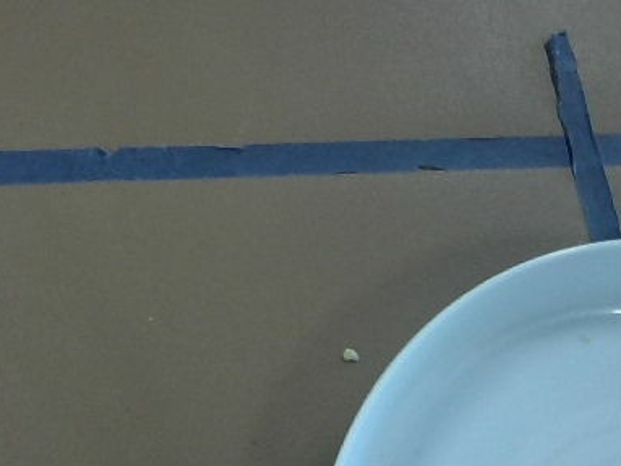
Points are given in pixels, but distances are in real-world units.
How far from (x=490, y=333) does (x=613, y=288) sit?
0.110 feet

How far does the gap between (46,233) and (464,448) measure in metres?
0.11

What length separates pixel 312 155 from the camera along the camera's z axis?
0.674 ft

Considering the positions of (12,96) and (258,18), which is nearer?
(12,96)

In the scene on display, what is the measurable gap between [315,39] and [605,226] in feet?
0.32

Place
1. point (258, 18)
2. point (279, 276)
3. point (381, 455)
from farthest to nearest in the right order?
point (258, 18), point (279, 276), point (381, 455)

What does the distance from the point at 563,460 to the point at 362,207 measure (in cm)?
7.8

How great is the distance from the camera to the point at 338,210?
201 millimetres

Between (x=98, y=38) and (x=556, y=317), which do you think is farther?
(x=98, y=38)

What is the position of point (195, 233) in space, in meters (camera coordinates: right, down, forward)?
(-0.029, 0.000, 0.192)

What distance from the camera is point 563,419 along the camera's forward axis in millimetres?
181

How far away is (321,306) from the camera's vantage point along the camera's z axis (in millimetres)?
191

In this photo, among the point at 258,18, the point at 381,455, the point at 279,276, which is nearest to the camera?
the point at 381,455

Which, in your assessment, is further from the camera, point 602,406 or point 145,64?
point 145,64

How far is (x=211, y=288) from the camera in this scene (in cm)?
18.7

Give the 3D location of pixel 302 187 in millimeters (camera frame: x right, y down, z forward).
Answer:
(-2, -12, 202)

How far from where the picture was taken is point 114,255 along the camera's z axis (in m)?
0.19

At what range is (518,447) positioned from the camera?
177 mm

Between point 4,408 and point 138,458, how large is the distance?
0.03 metres

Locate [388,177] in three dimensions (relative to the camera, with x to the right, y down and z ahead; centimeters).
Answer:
(2.1, -1.5, 20.7)

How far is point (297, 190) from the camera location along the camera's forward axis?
201mm

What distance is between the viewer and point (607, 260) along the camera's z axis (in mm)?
183

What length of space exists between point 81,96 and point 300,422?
10.3 centimetres
